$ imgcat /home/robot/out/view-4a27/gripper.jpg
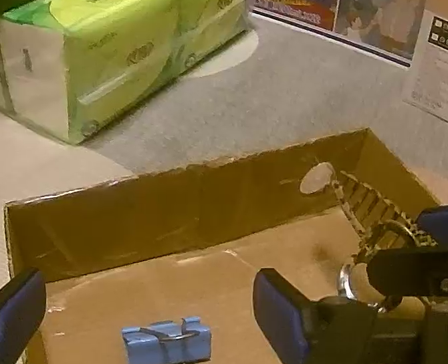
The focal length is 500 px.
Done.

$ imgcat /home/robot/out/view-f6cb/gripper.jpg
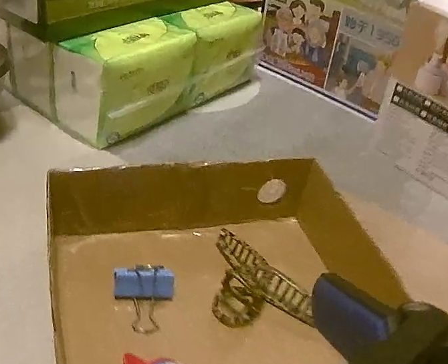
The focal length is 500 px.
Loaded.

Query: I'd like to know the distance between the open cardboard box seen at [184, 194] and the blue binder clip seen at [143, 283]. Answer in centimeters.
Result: About 8.1 centimetres
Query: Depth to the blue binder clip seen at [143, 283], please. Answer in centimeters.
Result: About 33.0 centimetres
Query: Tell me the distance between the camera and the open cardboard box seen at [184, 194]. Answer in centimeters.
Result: About 37.8 centimetres
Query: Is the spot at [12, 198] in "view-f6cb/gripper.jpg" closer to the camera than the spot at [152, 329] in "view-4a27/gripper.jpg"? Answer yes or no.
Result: No
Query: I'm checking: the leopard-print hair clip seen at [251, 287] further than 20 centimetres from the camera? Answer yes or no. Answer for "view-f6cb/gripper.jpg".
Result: Yes
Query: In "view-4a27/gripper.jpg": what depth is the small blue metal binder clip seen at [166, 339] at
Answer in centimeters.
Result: About 22.4 centimetres
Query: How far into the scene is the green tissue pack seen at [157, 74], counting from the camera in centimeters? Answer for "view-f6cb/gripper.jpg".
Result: About 47.4 centimetres
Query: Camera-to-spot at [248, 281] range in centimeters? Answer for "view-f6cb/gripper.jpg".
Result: About 36.4 centimetres
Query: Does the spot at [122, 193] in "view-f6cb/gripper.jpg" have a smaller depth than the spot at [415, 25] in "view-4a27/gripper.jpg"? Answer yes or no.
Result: Yes
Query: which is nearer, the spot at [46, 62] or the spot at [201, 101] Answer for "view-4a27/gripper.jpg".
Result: The spot at [46, 62]
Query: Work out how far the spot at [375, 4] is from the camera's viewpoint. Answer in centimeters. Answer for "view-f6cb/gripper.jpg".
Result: About 54.7 centimetres
